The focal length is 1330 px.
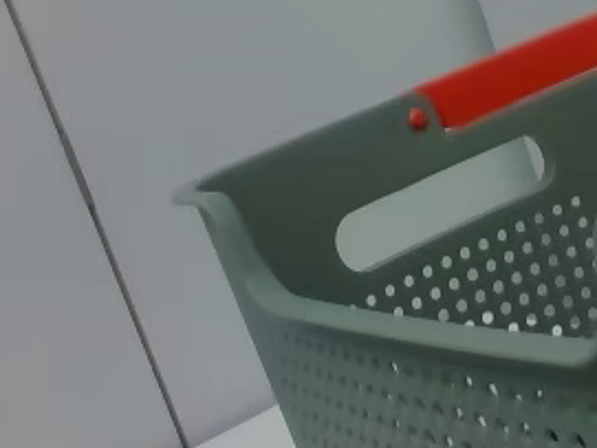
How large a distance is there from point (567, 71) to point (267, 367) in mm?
209

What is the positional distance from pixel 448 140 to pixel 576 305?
0.10m

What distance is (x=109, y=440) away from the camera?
2.857ft

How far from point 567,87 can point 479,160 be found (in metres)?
0.36

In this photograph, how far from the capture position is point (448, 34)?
922 millimetres

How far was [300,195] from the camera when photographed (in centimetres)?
54.5

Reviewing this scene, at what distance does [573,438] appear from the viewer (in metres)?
0.32

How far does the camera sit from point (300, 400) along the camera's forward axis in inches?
18.77

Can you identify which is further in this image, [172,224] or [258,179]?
[172,224]

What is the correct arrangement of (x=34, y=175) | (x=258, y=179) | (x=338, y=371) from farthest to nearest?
(x=34, y=175) > (x=258, y=179) > (x=338, y=371)

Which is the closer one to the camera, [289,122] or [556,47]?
[556,47]

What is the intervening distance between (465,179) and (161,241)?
0.22m

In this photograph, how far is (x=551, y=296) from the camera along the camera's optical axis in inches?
23.58

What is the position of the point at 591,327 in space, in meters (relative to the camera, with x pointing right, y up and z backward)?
(0.134, -0.048, -0.606)

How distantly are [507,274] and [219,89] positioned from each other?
1.103ft

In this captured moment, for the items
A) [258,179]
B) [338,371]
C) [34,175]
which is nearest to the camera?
[338,371]

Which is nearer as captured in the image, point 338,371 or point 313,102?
point 338,371

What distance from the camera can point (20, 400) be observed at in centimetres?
85.1

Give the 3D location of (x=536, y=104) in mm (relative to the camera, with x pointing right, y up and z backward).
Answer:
(107, 54, -592)

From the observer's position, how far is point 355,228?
36.27 inches

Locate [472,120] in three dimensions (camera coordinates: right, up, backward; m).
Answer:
(0.077, 0.046, -0.584)

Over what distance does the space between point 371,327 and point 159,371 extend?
0.52m

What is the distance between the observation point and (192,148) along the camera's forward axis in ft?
2.86
